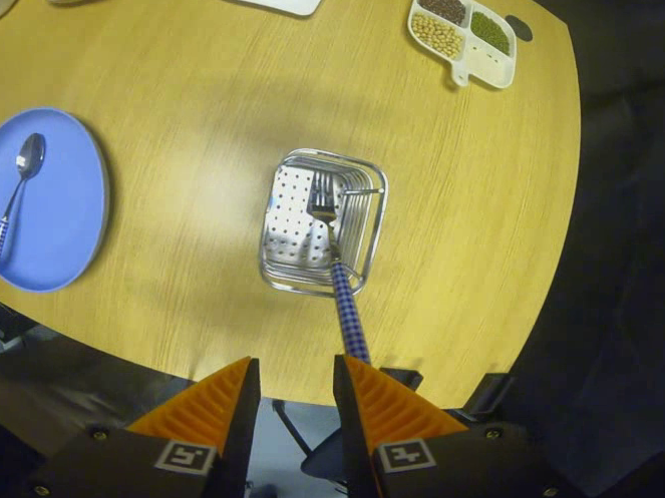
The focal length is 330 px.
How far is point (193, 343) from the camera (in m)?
0.310
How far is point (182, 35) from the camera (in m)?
0.278
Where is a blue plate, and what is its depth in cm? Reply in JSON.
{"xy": [59, 208], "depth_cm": 27.5}
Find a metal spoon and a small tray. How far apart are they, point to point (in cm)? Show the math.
Metal spoon: at (33, 148), depth ~ 25.0 cm
Small tray: at (296, 262), depth ~ 31.1 cm
Gap in the image plane ~ 30.9 cm
Depth gap = 31.1 - 25.0 = 6.1 cm
Distance = sqrt(gap in the image plane**2 + depth gap**2) = sqrt(30.9**2 + 6.1**2) = 31.5 cm
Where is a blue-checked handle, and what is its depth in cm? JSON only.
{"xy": [349, 319], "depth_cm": 17.9}
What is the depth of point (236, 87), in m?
0.291
